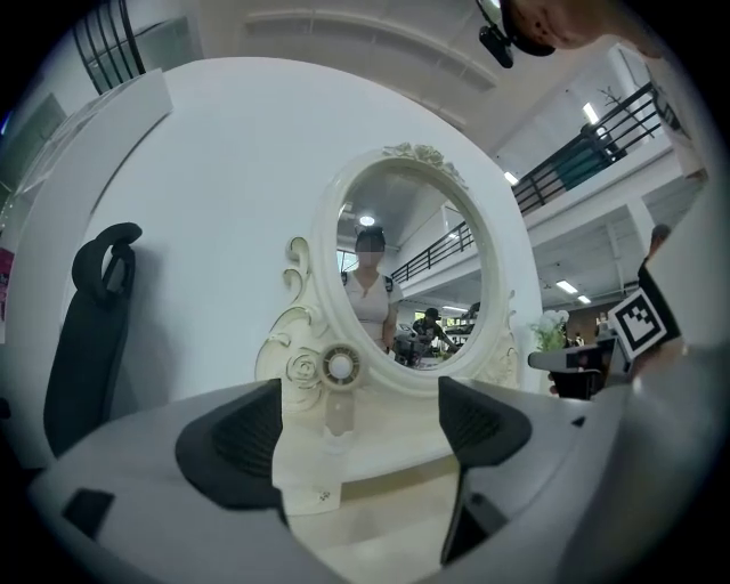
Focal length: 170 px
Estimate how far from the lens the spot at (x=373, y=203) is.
Roughly 0.420 meters
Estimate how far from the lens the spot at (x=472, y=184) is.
Roughly 0.541 meters
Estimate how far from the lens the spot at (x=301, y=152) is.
Roughly 0.379 meters
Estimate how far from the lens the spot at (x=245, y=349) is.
Roughly 0.274 meters
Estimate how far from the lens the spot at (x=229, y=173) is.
Roughly 0.328 meters
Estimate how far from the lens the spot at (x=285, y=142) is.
Roughly 0.380 meters
